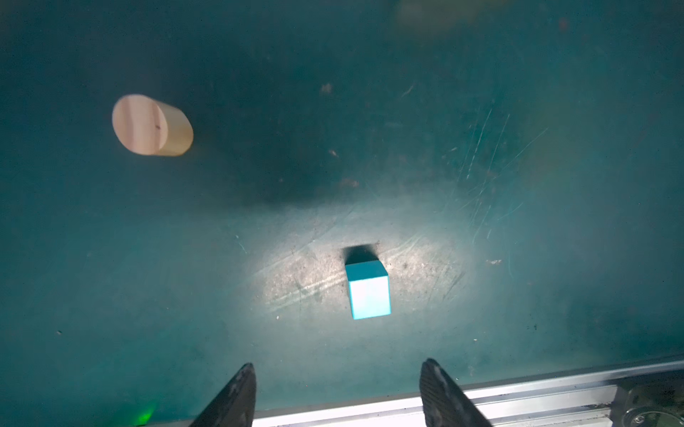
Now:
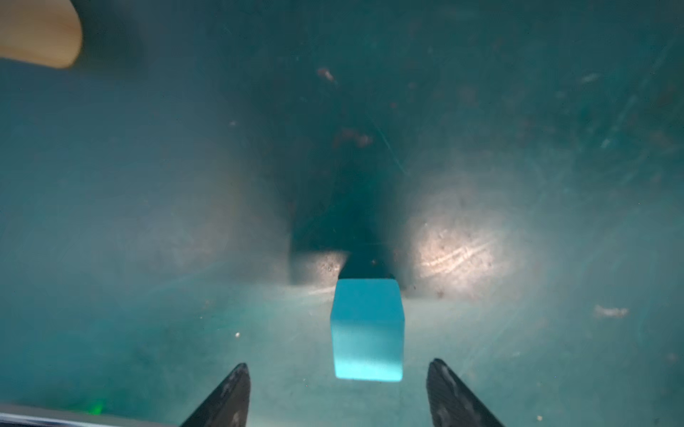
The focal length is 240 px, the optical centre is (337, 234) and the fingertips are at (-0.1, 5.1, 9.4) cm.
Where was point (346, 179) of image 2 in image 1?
[346, 205]
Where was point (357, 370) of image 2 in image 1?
[366, 312]
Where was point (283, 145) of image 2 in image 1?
[310, 189]
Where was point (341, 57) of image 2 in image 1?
[340, 144]
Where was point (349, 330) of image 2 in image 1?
[358, 291]
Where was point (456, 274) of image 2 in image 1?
[412, 252]
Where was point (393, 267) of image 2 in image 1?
[377, 253]
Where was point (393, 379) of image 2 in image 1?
[386, 313]
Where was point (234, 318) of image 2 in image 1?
[276, 304]
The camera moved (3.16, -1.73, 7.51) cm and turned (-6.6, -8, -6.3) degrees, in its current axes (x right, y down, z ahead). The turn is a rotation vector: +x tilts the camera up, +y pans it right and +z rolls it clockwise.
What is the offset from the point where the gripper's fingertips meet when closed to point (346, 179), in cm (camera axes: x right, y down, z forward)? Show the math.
Same point in image 1: (346, 205)
Lens distortion: small
Corrected for the turn = (346, 205) rotated by (6.6, 8, 6.3) degrees = (385, 179)
Disparity in x = 385 − 346 = 39 px
Pixels from centre = 385 − 337 = 48 px
Depth = (focal length × move right − pixels from centre × move ahead) ÷ disparity = (240 × 3.16 − 48 × 7.51) ÷ 39 = (758.4 − 360.48) ÷ 39 = 397.92 ÷ 39 = 10.2 cm
Right of the camera = (x − centre x) × depth ÷ focal length = (346 − 337) × 10.2 ÷ 240 = 0.4 cm
Down from the camera = (y − centre y) × depth ÷ focal length = (179 − 234) × 10.2 ÷ 240 = -2.3 cm
From the fingertips = (right, down, depth) − fingertips = (0.4, -2.3, 10.2) − (-0.1, 5.1, 9.4) = (0.5, -7.4, 0.8) cm
Between the fingers? no
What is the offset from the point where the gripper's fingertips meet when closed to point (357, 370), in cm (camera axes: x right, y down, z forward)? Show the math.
Same point in image 1: (366, 312)
Lens distortion: small
Corrected for the turn = (366, 312) rotated by (6.6, 8, 6.3) degrees = (392, 288)
Disparity in y = 288 − 370 = -82 px
Pixels from centre = 288 − 234 = 54 px
Depth = (focal length × move down − pixels from centre × move ahead) ÷ disparity = (240 × (-1.73) − 54 × 7.51) ÷ (-82) = (-415.2 − 405.54) ÷ (-82) = -820.74 ÷ (-82) = 10.0 cm
Right of the camera ≈ 0.9 cm
Down from the camera ≈ 5.3 cm
From the fingertips = (right, down, depth) − fingertips = (0.9, 5.3, 10.0) − (-0.1, 5.1, 9.4) = (1.0, 0.2, 0.6) cm
Between the fingers? yes
